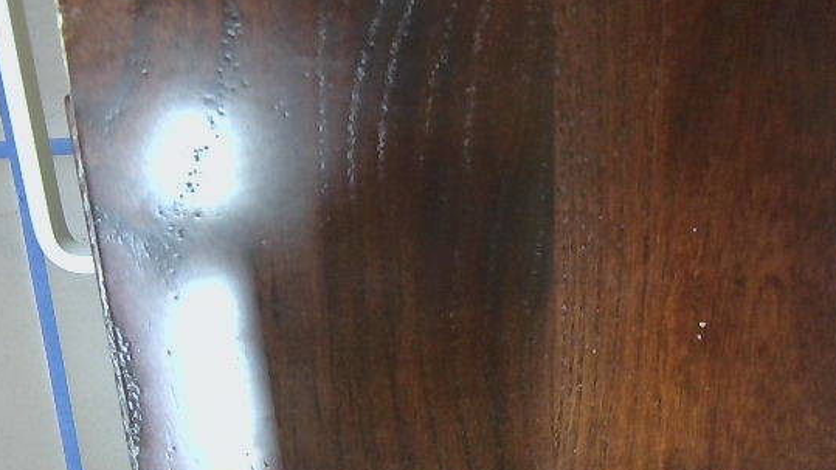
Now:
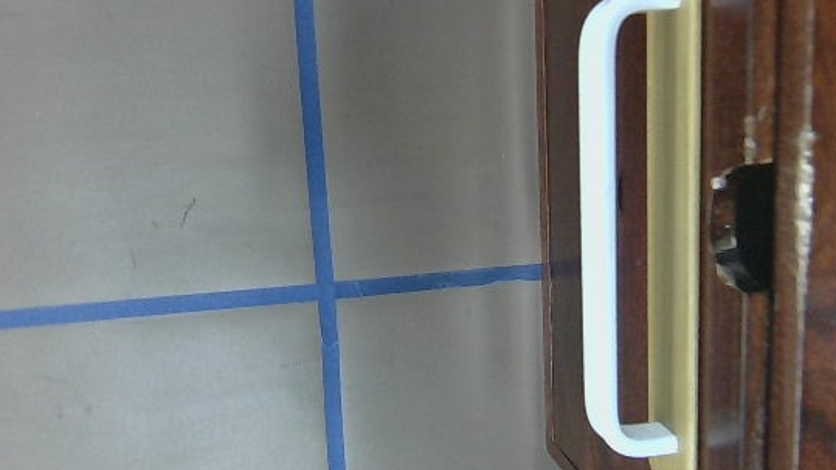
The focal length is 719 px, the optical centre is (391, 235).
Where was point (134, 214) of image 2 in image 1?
out of view
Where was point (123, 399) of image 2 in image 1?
out of view
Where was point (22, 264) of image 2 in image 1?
out of view
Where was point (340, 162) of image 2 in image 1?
hidden
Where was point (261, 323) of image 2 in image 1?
out of view
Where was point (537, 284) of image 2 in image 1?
hidden
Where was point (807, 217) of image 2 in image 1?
[55, 11]
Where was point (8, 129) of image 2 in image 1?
out of view
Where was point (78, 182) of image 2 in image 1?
out of view
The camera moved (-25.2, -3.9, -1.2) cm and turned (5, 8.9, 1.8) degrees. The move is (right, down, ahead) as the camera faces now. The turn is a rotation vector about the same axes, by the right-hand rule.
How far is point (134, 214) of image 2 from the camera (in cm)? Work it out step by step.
In image 1: out of view, so can't triangulate
Depth ≈ 37.9 cm
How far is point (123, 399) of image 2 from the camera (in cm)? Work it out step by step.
In image 1: out of view, so can't triangulate
Depth ≈ 39.4 cm
